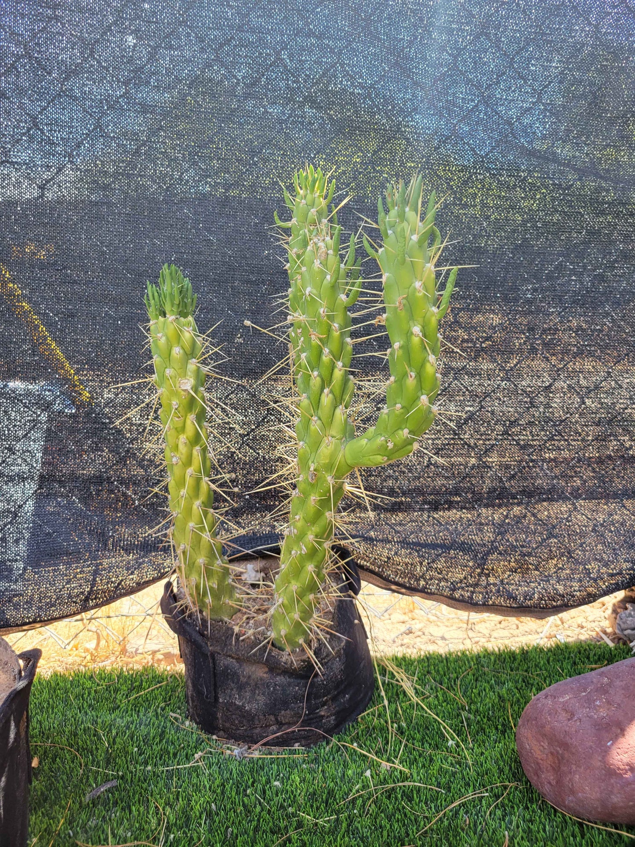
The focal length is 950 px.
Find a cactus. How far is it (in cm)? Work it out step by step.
Location: (334, 363)
Edges: (300, 645), (391, 187)
Size in the image = √((391 − 300)² + (645 − 187)²) = 467 px
Actual size ≈ 54.4 cm
Distance from the camera = focal length × actual size / size in the image = 950 × 54.4 / 467 = 110.7 cm
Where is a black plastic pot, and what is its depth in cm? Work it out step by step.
Location: (274, 678)
Edges: (186, 675), (372, 682)
Size in the image = √((372 − 186)² + (682 − 675)²) = 186 px
Actual size ≈ 25.0 cm
Distance from the camera = focal length × actual size / size in the image = 950 × 25.0 / 186 = 127.7 cm
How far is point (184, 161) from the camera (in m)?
1.487
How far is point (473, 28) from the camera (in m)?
1.538
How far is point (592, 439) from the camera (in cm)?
161.4
